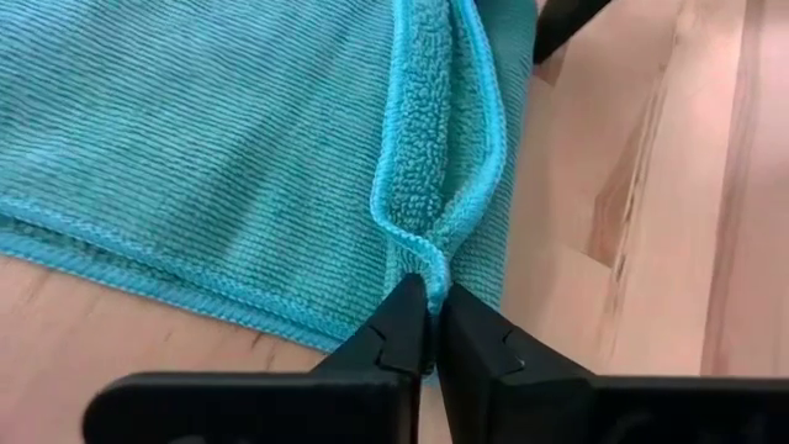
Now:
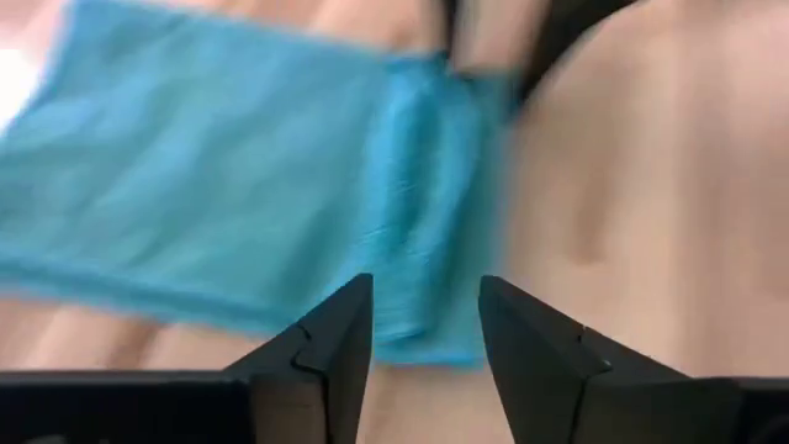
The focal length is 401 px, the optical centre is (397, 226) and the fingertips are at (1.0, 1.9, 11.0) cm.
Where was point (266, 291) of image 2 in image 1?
[149, 231]
